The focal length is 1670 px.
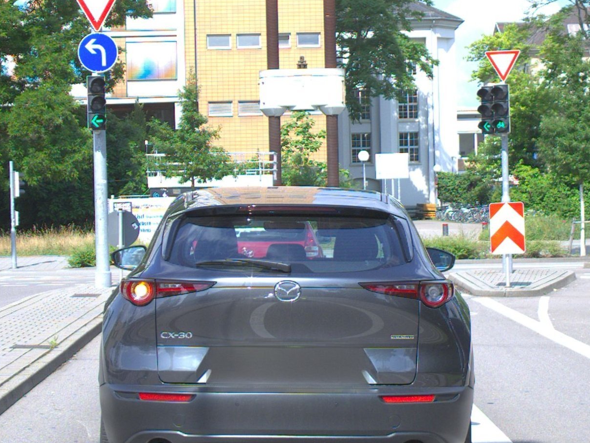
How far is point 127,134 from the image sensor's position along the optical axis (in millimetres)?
70871

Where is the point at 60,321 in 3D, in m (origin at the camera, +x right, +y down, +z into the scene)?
(-2.52, 1.07, 17.88)

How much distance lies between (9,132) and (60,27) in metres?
5.14

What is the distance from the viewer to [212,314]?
7251 mm

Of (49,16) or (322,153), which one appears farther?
(322,153)

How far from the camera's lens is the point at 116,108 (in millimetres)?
72893

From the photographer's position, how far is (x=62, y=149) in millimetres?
64434

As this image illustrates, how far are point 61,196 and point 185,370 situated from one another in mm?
64579

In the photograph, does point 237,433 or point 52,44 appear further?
point 52,44

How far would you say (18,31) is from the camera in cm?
6292

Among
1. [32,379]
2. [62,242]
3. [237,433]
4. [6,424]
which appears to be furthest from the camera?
[62,242]

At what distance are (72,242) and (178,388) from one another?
54524 millimetres

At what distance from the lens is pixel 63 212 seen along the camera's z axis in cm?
7020

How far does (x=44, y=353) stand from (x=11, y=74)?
51.3 meters

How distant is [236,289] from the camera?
7.21 m

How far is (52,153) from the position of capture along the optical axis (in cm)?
6376

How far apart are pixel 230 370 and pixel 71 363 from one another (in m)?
7.15

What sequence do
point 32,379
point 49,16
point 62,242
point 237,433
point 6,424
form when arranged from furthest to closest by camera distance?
point 49,16
point 62,242
point 32,379
point 6,424
point 237,433

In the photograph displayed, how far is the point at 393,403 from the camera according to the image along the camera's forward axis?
23.6 ft

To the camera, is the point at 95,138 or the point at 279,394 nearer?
the point at 279,394

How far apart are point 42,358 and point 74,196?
56.8 metres

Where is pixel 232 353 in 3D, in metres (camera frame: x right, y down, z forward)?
(-0.27, 0.57, 7.28)

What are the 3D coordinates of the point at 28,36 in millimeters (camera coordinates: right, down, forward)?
(-10431, -7188, 65089)
